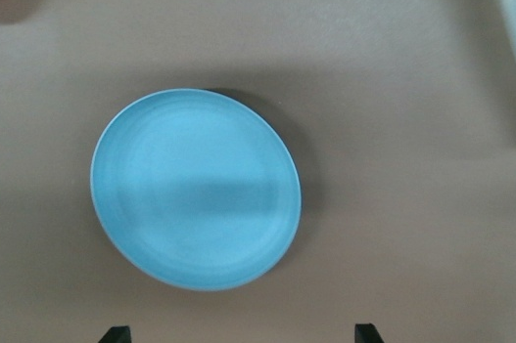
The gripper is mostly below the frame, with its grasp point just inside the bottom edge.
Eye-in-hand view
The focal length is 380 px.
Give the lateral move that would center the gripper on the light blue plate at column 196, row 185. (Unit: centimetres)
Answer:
5.8 left
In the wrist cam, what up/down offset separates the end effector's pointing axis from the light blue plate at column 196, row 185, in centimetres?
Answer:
4.3 up
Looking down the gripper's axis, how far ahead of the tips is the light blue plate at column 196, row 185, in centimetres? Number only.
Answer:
20.9
